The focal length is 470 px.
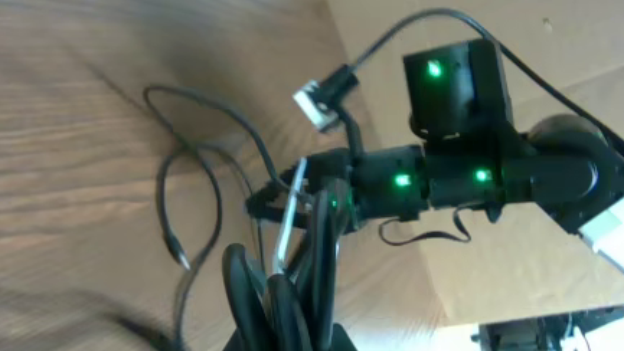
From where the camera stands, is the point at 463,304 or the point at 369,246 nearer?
the point at 369,246

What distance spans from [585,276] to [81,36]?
36.46 inches

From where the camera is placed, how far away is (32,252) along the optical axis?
340mm

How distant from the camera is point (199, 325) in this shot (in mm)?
453

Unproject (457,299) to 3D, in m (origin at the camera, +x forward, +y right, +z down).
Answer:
(1.022, 0.314, 0.271)

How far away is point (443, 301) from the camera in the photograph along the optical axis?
1.038 m

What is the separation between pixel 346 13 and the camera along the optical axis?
98.2cm

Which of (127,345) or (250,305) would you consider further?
(127,345)

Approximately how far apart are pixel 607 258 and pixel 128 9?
50.1 cm

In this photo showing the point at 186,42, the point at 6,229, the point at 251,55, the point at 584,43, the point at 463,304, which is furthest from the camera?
the point at 463,304

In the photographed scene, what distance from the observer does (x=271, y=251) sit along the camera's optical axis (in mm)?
588

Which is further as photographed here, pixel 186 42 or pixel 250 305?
pixel 186 42

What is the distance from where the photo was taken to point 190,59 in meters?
0.567

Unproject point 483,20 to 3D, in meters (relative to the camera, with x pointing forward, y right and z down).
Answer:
(0.867, 0.310, -0.281)

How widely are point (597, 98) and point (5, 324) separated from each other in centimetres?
89.6

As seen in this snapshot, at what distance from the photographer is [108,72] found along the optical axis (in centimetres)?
45.4

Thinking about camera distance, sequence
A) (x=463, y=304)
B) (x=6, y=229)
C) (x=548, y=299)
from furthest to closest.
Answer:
(x=463, y=304) → (x=548, y=299) → (x=6, y=229)

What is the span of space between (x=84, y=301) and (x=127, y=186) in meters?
0.114

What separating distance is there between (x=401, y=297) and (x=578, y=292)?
0.346 metres

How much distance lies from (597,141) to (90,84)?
0.417 meters

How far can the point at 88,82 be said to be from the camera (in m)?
0.428

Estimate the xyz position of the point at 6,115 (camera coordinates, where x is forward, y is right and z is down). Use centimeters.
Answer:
(35.4, -23.9, -4.7)

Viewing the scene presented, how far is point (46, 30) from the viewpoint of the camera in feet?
1.338
